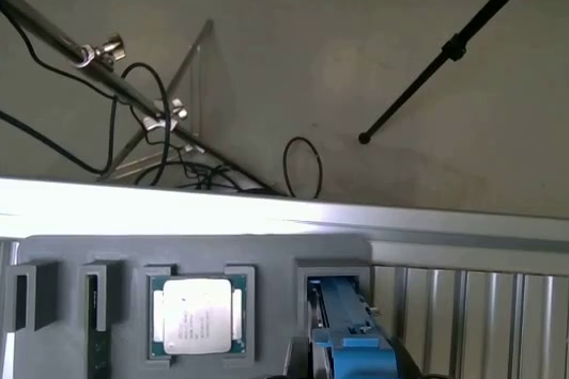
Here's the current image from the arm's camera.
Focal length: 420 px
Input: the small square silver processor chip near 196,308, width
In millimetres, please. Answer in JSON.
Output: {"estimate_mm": 39}
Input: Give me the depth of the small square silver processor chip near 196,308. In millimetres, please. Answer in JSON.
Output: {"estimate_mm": 237}
